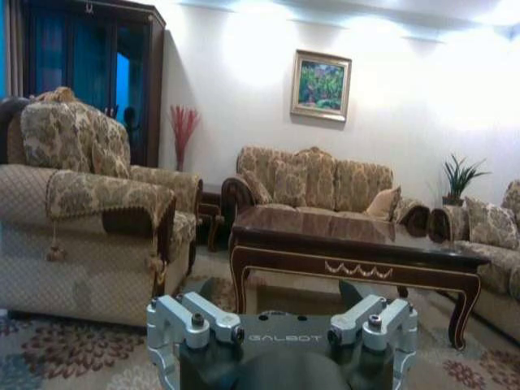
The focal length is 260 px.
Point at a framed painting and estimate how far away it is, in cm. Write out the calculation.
Position in the image: (320, 85)
Opposite edges: (293, 83), (348, 89)
Size in pixels = sqrt((348 - 293)^2 + (89 - 83)^2) = 55 px
Real size: about 78.6 cm
Depth = focal length * real size / size in pixels = 260 * 78.6 / 55 = 371.6 cm
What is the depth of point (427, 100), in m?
3.738
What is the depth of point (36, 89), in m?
3.179
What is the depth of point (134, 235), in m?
1.385
